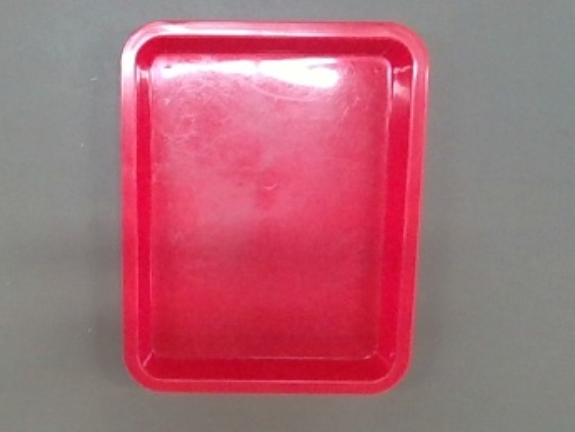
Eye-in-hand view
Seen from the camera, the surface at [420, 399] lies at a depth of 0.648 metres.
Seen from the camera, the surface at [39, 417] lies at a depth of 0.603 metres.
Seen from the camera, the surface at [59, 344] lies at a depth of 0.596 metres.
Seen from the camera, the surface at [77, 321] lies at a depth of 0.595 metres.
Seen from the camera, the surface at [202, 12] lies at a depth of 0.569 metres.
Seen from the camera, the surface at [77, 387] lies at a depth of 0.604 metres.
